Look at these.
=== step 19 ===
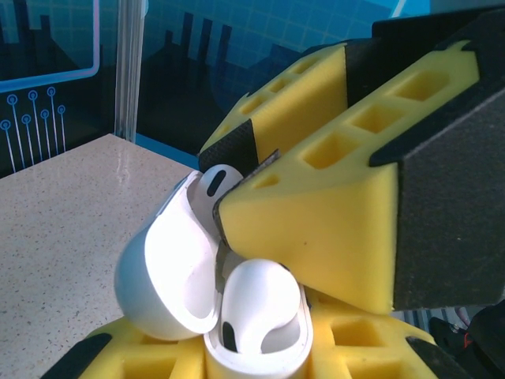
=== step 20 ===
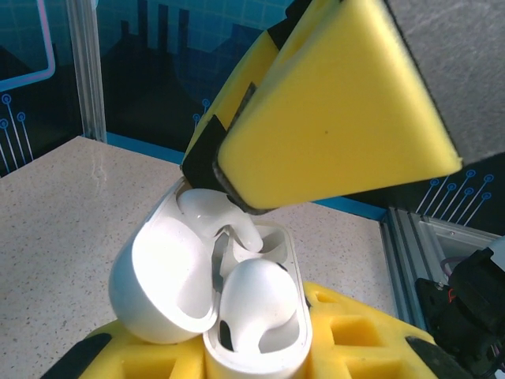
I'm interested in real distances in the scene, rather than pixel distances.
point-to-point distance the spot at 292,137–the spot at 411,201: 0.72 m
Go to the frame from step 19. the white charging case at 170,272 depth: 0.06 m
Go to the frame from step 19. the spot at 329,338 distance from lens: 0.06 m
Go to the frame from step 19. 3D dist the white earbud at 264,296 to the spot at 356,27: 0.60 m
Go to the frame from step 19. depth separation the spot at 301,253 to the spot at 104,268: 0.36 m
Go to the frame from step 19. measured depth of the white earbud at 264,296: 0.06 m
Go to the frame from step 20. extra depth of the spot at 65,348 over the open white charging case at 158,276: 0.28 m
